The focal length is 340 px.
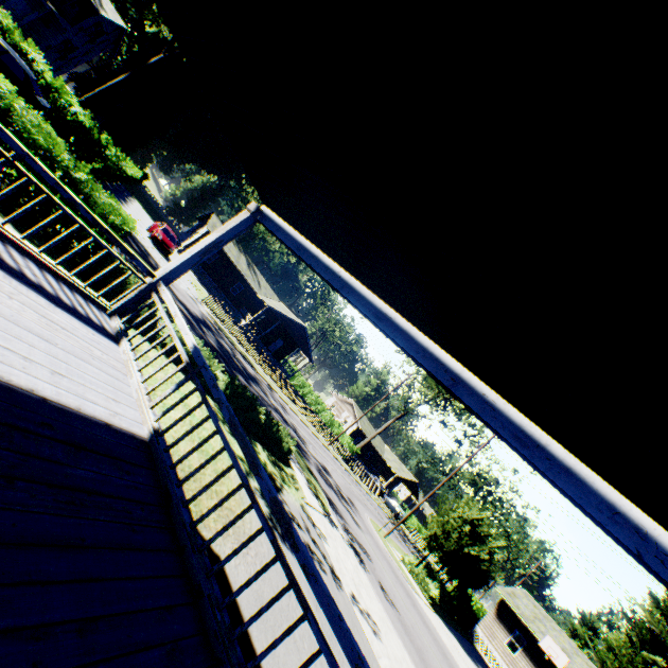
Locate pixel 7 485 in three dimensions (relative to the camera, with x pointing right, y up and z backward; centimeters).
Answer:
(-229, -106, -239)

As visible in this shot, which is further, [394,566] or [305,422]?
[305,422]

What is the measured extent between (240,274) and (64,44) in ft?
89.8

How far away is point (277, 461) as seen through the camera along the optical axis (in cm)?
1346

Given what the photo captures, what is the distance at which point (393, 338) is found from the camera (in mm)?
4193

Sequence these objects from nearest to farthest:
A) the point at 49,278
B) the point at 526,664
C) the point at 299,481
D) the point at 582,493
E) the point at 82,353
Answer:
the point at 582,493 → the point at 82,353 → the point at 49,278 → the point at 299,481 → the point at 526,664

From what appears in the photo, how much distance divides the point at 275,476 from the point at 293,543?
9207 mm

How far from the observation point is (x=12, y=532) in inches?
86.7

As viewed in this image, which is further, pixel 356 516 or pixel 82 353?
pixel 356 516

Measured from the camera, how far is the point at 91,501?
2.93 metres

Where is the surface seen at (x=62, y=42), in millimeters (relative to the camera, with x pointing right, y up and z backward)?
(-26508, 28402, -33017)

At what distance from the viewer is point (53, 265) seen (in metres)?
5.21

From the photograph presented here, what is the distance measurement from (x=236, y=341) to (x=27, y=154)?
25.1 meters

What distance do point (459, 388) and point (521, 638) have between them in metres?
47.6

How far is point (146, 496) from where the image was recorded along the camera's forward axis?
11.8ft

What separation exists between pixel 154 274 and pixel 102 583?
4.93m

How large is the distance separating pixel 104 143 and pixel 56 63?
26.3 m

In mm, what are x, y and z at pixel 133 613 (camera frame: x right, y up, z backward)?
(-1502, -2084, -2549)

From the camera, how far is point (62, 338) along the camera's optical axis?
4.25 m

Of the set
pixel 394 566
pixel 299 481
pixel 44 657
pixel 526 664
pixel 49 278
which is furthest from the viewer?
pixel 526 664

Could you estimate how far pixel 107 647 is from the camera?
223 cm

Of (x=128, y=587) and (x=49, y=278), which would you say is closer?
(x=128, y=587)

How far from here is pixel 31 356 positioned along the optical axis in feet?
11.6
